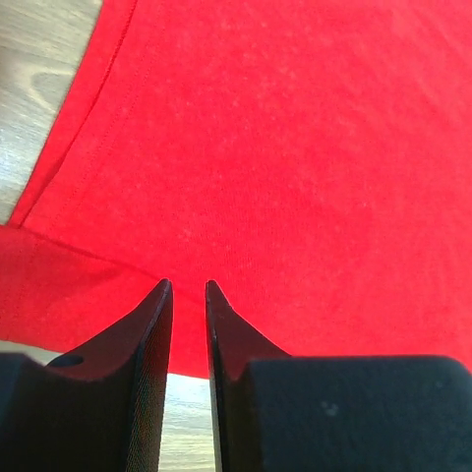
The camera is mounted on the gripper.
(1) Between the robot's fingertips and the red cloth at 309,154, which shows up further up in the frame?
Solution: The red cloth at 309,154.
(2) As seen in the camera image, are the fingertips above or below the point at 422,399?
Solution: Above.
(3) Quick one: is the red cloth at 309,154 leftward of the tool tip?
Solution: No.
